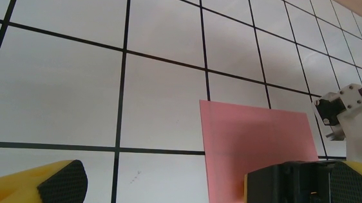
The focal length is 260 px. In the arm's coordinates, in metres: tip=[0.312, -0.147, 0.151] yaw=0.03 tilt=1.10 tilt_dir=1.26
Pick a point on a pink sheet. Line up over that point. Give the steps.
Pink sheet: at (257, 142)
Where the gripper would land: (106, 202)
Error right in the image: about 0.163 m
Error up in the image: about 0.075 m
Image right, in the arm's axes = (cos(yaw), sin(yaw)) = (cos(0.03), sin(0.03)) = (1.000, 0.030)
Image up, in the arm's axes = (-sin(yaw), cos(yaw)) = (-0.030, 1.000)
Move = error right * image right + error up * image up = 0.163 * (1.000, 0.030) + 0.075 * (-0.030, 1.000) = (0.161, 0.080) m
Goal = tip + move = (0.312, -0.147) + (0.161, 0.080) = (0.473, -0.067) m
Distance to move = sqrt(0.161^2 + 0.080^2) = 0.180 m
Lined up before the move (within 0.02 m)? 0.180 >= 0.02, so no
